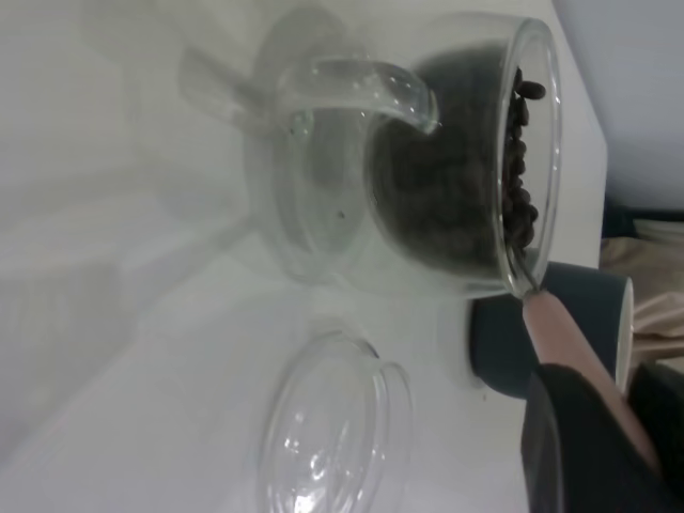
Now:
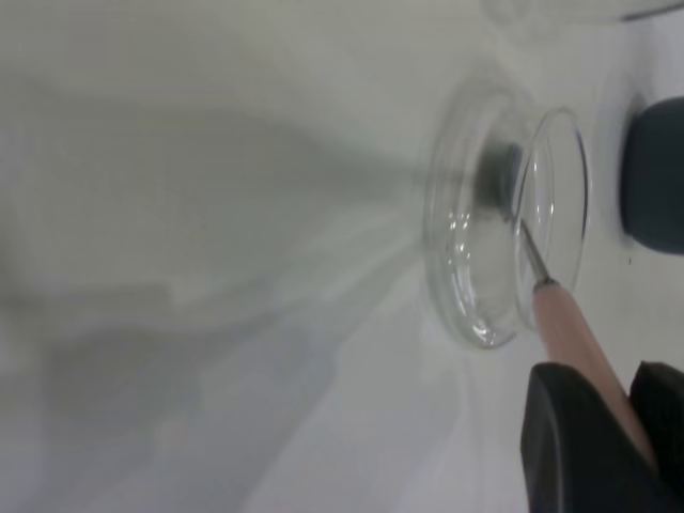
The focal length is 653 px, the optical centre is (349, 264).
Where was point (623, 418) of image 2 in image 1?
on the gripper
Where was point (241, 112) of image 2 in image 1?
[60, 488]
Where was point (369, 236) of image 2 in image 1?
out of view
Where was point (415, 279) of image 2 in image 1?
out of view
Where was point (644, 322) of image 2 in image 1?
[501, 445]
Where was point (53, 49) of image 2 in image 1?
out of view
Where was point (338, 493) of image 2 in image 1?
out of view
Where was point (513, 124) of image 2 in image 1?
[348, 351]
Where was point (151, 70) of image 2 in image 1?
out of view
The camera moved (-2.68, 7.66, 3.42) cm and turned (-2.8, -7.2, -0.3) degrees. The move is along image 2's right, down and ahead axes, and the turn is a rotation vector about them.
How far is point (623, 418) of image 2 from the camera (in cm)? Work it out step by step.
Match in image 1: it moves with the camera, so can't triangulate
Estimated depth ≈ 10.2 cm
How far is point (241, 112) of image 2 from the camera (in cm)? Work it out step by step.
Match in image 1: (60, 488)
Lens distortion: small
With the camera's turn undone = (60, 488) rotated by (2.8, 7.2, 0.3) degrees = (156, 442)
Shift in y = 442 − 112 = 330 px
Pixels from centre = 442 − 264 = 178 px
Depth = (focal length × move down − pixels from centre × move ahead) ÷ shift = (653 × 7.66 − 178 × 3.42) ÷ 330 = (5001.98 − 608.76) ÷ 330 = 4393.22 ÷ 330 = 13.3 cm
